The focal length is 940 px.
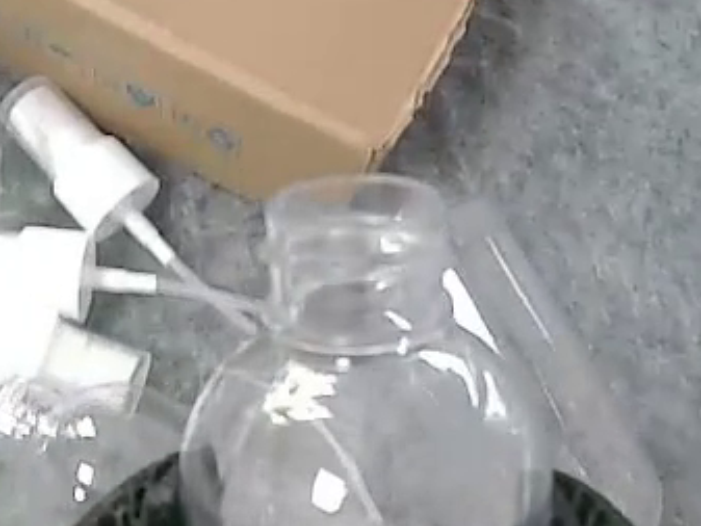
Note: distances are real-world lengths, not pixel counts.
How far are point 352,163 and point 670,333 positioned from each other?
122mm

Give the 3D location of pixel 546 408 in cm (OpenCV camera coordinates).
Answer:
(5.7, 4.2, 26.8)

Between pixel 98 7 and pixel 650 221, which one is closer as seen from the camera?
pixel 98 7

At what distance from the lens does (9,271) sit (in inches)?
9.81

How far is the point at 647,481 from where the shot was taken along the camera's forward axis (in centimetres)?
26.3

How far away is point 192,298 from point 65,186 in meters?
0.045

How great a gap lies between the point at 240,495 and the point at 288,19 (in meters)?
0.226

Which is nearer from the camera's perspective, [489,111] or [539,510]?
[539,510]

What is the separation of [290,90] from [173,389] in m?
0.106

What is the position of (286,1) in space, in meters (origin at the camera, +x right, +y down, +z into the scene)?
(-0.021, -0.086, 0.320)

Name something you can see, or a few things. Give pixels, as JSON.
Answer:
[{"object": "clear bottle", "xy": [367, 439]}]

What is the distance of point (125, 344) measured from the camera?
255 mm

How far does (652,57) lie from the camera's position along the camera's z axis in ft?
1.107

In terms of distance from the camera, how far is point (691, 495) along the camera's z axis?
0.264m

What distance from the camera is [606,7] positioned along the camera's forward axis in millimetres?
345

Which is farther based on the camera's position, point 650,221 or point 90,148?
point 650,221

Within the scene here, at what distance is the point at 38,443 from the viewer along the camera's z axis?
24.0cm

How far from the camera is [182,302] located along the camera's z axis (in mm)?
264
